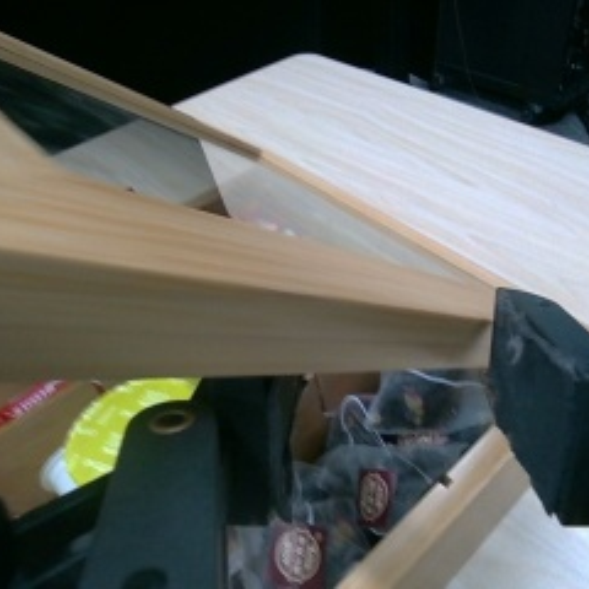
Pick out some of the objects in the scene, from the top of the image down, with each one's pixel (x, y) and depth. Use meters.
1. yellow round lid container: [92, 445]; 0.196 m
2. red packet: [376, 487]; 0.191 m
3. red packet: [295, 553]; 0.173 m

